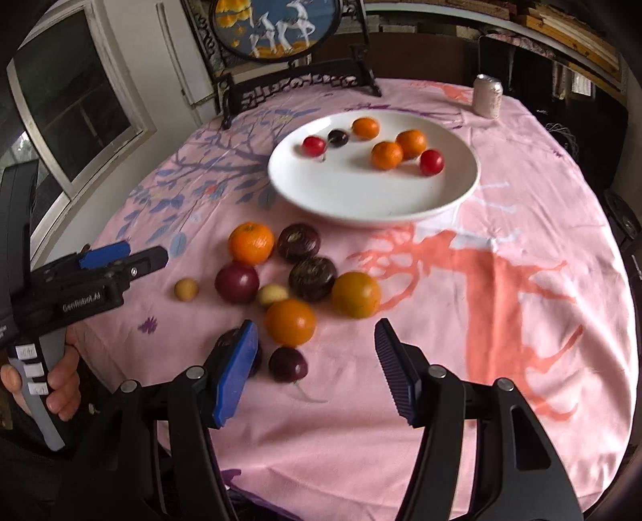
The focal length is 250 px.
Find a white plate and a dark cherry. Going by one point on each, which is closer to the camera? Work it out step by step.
White plate: pixel (361, 209), depth: about 24.7 cm
Dark cherry: pixel (288, 364), depth: about 15.2 cm
Depths: 15.2 < 24.7
Answer: dark cherry
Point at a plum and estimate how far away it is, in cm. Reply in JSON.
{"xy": [237, 282], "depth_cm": 19.2}
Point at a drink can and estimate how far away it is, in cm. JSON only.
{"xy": [487, 95], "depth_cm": 31.9}
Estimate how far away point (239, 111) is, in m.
0.540
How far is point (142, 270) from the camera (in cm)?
14.4
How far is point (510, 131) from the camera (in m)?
0.301
